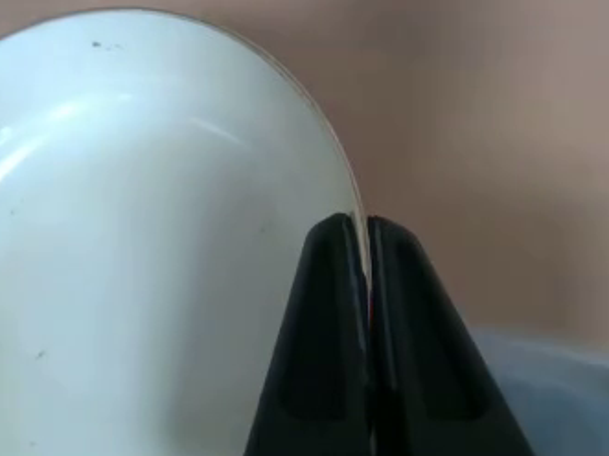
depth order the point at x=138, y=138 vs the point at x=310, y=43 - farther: the point at x=310, y=43
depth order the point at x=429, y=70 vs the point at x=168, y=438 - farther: the point at x=429, y=70
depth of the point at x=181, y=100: 185 mm
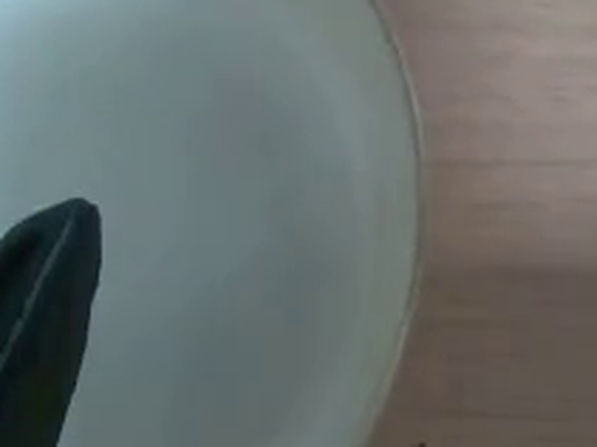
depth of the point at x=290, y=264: 156 mm
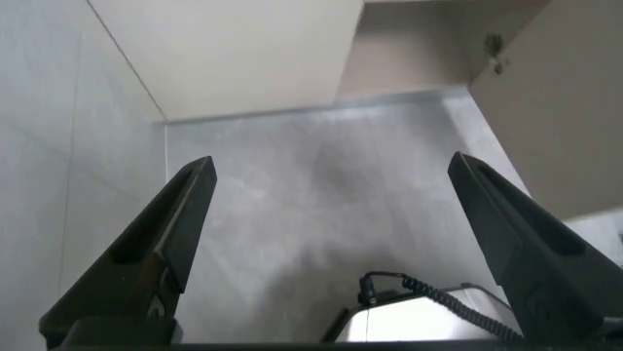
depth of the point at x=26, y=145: 328 mm
